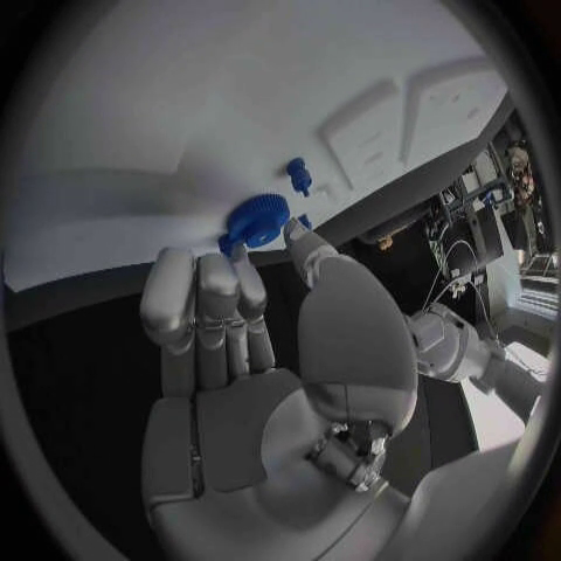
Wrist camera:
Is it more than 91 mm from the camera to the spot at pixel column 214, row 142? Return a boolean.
false

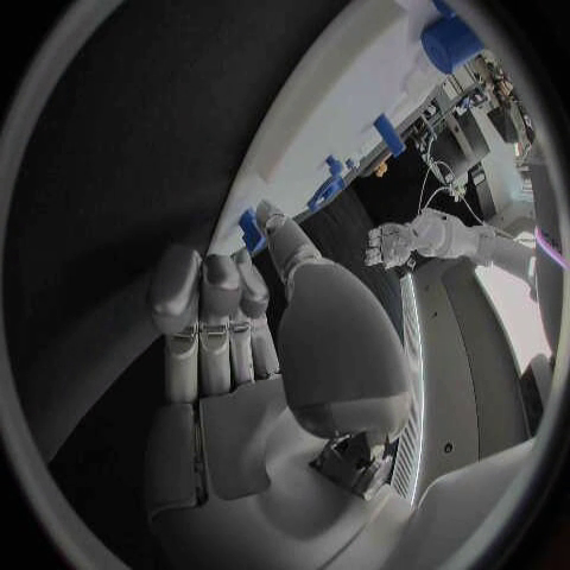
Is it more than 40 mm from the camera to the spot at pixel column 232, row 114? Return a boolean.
true

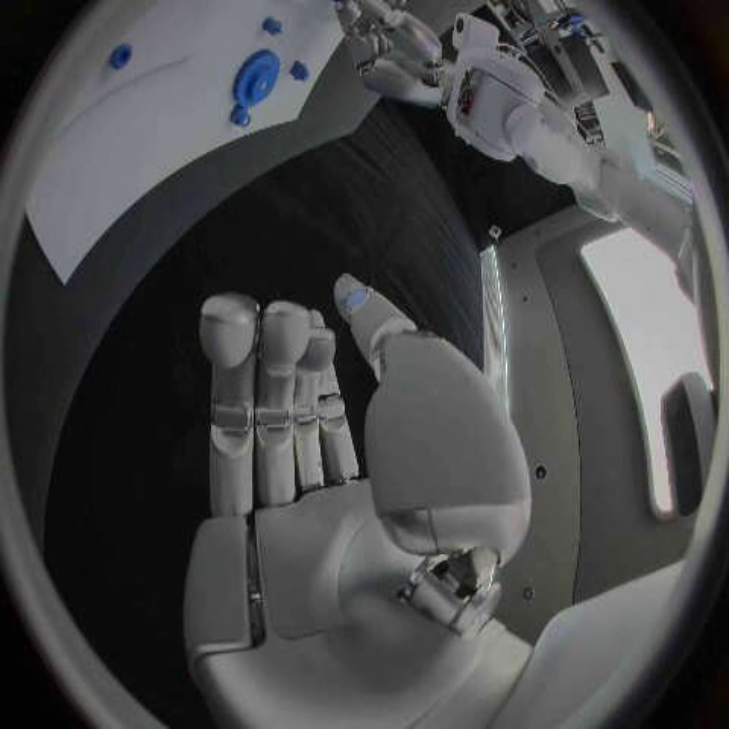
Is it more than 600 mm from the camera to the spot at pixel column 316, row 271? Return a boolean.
true

